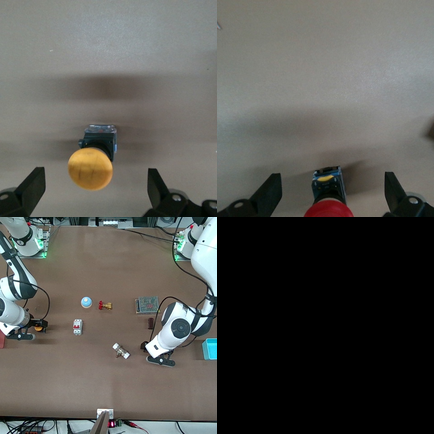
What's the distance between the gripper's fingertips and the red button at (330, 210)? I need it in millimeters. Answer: 35 millimetres.
